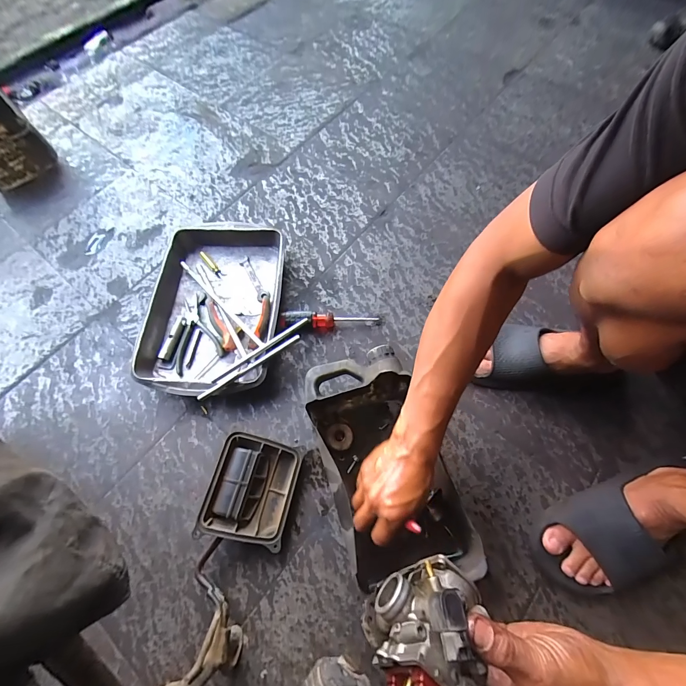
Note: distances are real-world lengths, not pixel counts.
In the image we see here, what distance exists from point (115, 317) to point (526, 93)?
3.715 ft

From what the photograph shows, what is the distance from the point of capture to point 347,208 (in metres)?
0.728

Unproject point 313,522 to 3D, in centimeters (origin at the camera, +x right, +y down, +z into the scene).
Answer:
(-4.6, 28.0, 51.0)

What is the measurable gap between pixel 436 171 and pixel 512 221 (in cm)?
51.8

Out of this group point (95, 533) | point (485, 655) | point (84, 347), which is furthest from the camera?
point (84, 347)

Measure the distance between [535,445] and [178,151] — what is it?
1012 mm

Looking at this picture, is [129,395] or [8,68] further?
[8,68]

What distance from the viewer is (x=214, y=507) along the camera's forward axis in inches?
18.93

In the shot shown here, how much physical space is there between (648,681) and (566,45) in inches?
53.64

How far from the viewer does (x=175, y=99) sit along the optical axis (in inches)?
34.66

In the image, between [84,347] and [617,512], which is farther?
[84,347]

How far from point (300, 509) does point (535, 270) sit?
1.521ft

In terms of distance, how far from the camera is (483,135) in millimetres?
801

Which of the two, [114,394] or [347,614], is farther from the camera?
[114,394]

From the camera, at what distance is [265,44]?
0.937 metres

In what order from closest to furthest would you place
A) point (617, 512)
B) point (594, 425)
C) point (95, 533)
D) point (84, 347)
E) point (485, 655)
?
point (485, 655), point (95, 533), point (617, 512), point (594, 425), point (84, 347)

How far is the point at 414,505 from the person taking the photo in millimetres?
384

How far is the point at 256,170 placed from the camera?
2.559ft

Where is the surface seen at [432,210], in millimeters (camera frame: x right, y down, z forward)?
(195, -291, 717)

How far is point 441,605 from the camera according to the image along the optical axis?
23.7cm

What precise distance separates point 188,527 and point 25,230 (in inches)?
30.12

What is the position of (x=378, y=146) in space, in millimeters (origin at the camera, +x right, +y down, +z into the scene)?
(85, -475, 791)

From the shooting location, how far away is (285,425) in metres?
0.566
